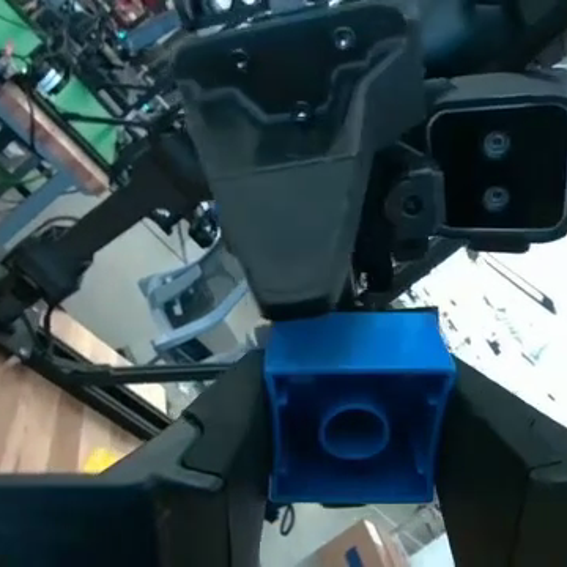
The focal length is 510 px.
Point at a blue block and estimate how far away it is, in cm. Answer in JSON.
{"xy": [358, 372], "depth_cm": 8.9}
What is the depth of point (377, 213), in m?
0.168
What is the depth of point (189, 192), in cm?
52.4
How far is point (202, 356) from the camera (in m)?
2.247
